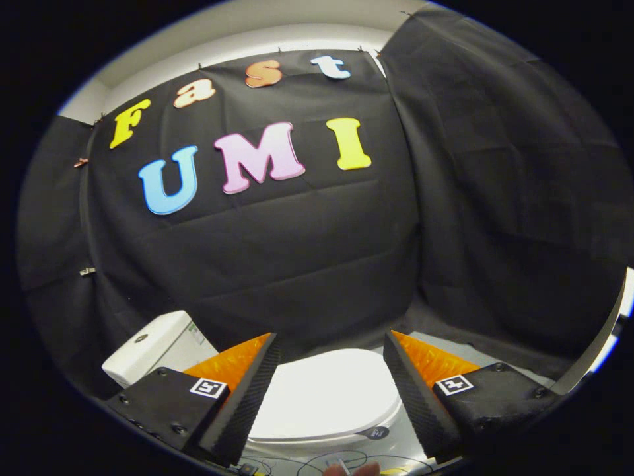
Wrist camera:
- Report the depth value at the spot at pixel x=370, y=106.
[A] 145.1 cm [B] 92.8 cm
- B
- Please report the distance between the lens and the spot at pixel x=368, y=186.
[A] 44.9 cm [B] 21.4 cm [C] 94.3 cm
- C
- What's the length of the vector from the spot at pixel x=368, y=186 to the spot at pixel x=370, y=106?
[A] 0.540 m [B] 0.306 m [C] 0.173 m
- A
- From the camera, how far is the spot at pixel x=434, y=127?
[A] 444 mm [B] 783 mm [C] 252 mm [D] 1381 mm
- B
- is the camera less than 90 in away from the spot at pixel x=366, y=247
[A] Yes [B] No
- A
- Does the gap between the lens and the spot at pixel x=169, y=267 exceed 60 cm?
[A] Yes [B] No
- A
